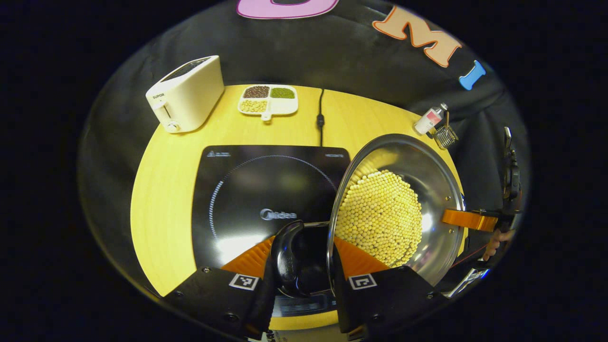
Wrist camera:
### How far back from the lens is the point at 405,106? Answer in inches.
Depth: 15.3 inches.

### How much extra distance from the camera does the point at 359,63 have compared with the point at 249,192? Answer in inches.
It's 4.1 inches farther away.

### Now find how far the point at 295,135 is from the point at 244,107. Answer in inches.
That's roughly 4.3 inches.

